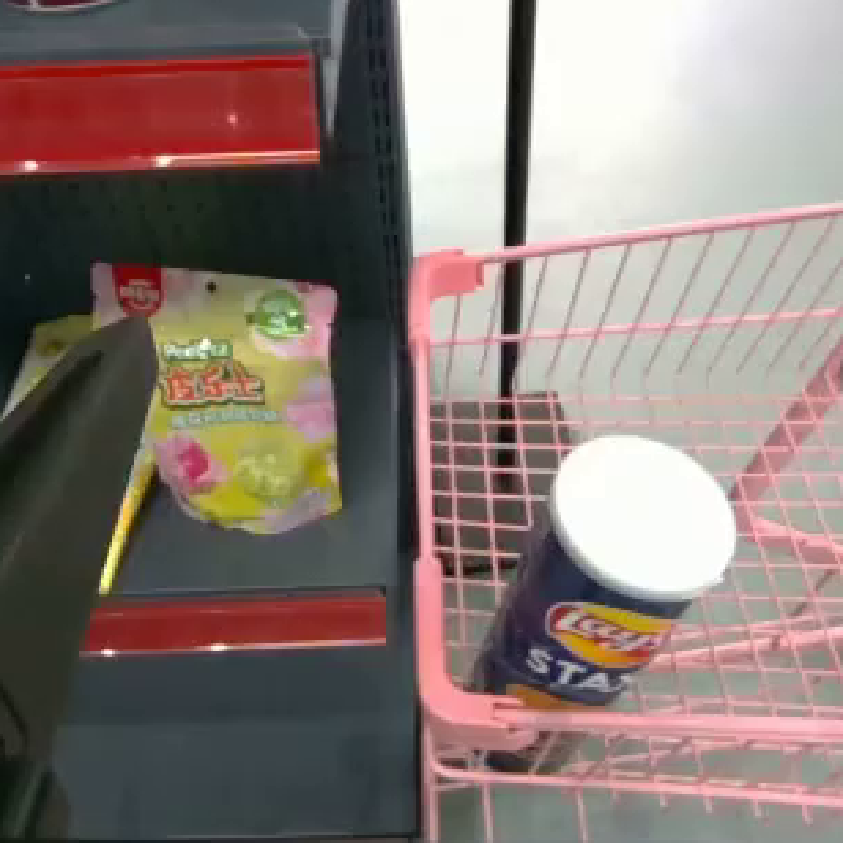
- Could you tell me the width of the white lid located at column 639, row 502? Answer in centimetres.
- Approximately 6.7 cm.
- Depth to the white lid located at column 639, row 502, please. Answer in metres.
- I'd say 0.332 m.
